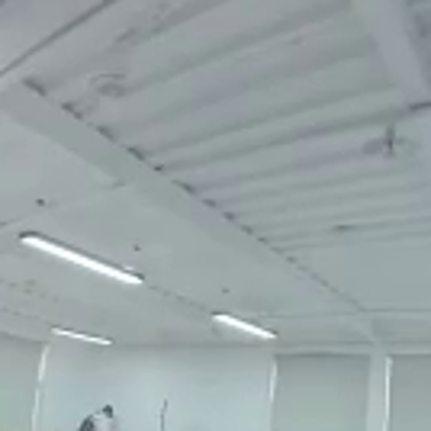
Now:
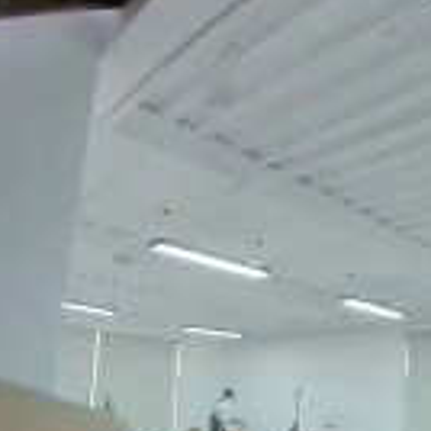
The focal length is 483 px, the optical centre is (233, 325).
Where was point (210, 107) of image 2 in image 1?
[99, 96]
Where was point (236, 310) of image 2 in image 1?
[107, 315]
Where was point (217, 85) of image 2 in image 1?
[108, 73]
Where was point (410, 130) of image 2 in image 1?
[300, 149]
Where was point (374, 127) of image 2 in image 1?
[265, 141]
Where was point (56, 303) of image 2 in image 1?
out of view
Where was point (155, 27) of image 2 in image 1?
out of view
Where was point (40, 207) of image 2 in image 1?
out of view
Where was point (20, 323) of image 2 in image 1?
out of view
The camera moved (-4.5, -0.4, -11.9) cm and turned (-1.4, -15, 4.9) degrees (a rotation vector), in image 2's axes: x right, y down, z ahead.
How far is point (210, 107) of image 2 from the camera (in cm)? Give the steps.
Same point in image 1: (99, 96)
Lens distortion: too large to triangulate
Depth ≈ 244.8 cm
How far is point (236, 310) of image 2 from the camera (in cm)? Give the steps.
Same point in image 1: (107, 315)
Lens distortion: small
With the camera's turn undone = (107, 315) rotated by (1.4, 15, -4.9) degrees = (235, 309)
Parallax in x = 235 − 236 = -1 px, too small to triangulate
Depth ≈ 553.4 cm
